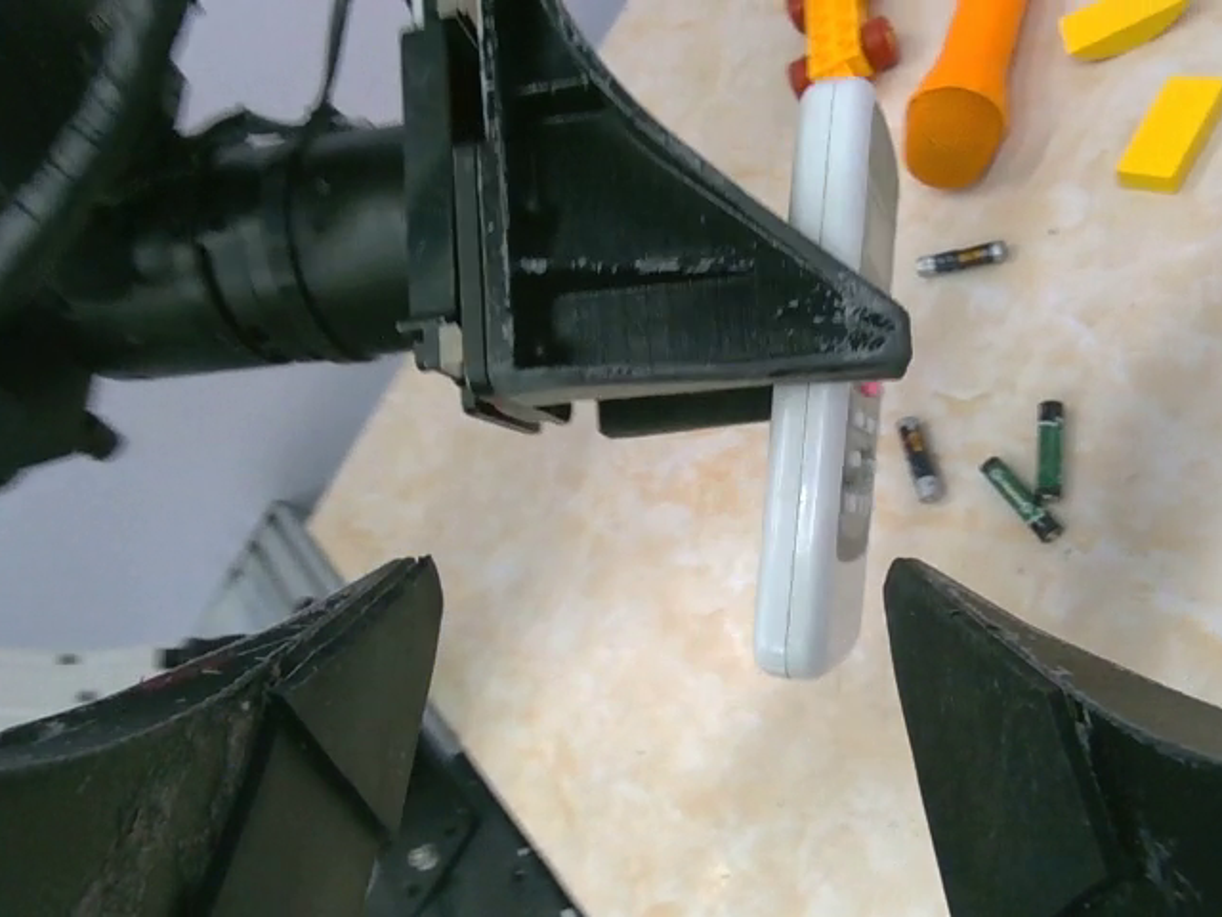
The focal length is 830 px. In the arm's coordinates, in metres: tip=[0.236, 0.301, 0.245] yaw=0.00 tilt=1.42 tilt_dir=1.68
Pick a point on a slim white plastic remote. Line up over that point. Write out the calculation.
Slim white plastic remote: pixel (842, 182)
Spot straight below the gripper: (755, 629)
Error right in the image ≈ 0.042 m
Error up in the image ≈ 0.079 m
Image right, in the arm's axes = (cos(yaw), sin(yaw)) = (cos(0.00), sin(0.00)) = (1.000, 0.000)
Image up, in the arm's axes = (-sin(yaw), cos(yaw)) = (0.000, 1.000)
Move = error right · image right + error up · image up = 0.042 · (1.000, 0.000) + 0.079 · (0.000, 1.000) = (0.042, 0.079) m
New position = tip + move = (0.236, 0.301) + (0.042, 0.079) = (0.278, 0.380) m
Length of the move = √(0.042² + 0.079²) = 0.089 m
Lined up before moving (within 0.02 m)? 0.089 ≥ 0.02, so no
